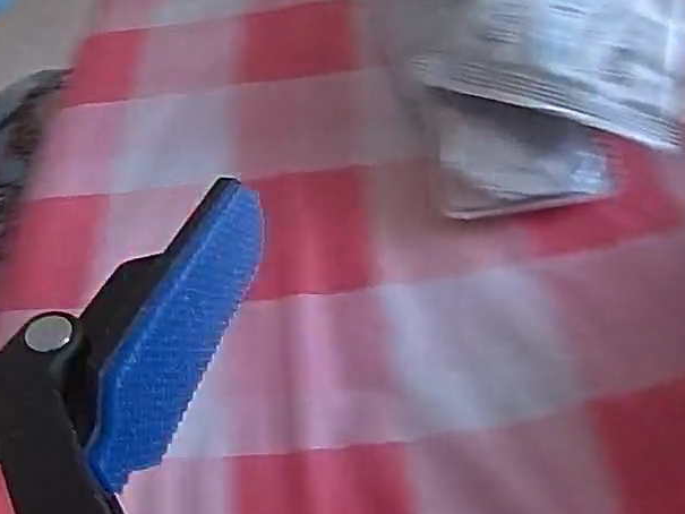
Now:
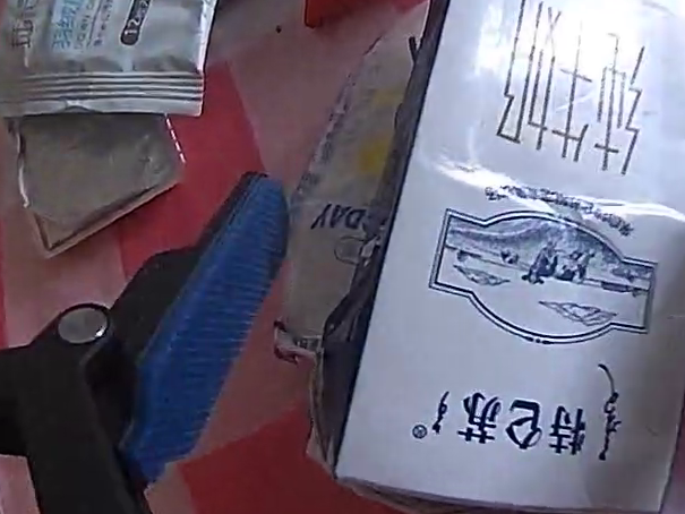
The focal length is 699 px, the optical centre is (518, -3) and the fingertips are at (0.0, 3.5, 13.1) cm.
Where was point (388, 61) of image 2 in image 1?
out of view
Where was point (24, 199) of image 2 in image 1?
[451, 161]
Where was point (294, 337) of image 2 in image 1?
out of view
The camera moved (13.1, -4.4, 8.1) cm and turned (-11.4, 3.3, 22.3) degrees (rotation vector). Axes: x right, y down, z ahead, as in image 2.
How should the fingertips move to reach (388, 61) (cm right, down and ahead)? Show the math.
Same point in image 1: out of view, so can't triangulate
Depth ≈ 16.9 cm
Right of the camera = (x − centre x) × depth / focal length = (388 − 518) × 16.9 / 699 = -3.1 cm
Down from the camera = (y − centre y) × depth / focal length = (61 − (-3)) × 16.9 / 699 = 1.5 cm
From the fingertips = (right, down, depth) − fingertips = (-3.1, 1.5, 16.9) − (0.0, 3.5, 13.1) = (-3.1, -2.0, 3.8) cm
Would the fingertips close on that exact spot? no
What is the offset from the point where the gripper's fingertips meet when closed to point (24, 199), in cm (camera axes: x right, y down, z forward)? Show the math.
Same point in image 1: (451, 161)
Lens distortion: too large to triangulate
Depth ≈ 17.1 cm
Right of the camera ≈ -15.4 cm
Down from the camera ≈ 6.3 cm
From the fingertips = (right, down, depth) − fingertips = (-15.4, 6.3, 17.1) − (0.0, 3.5, 13.1) = (-15.4, 2.8, 4.0) cm
Would the fingertips close on that exact spot? no
